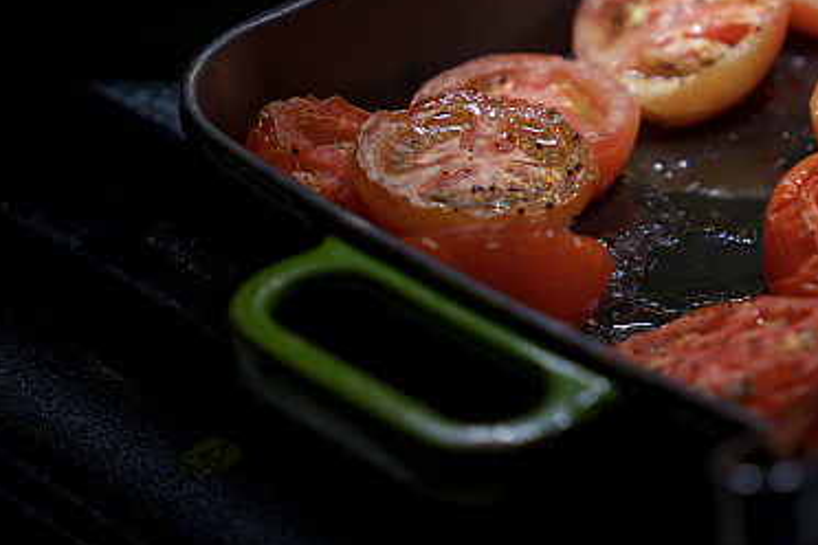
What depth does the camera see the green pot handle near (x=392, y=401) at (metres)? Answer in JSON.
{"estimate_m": 0.539}
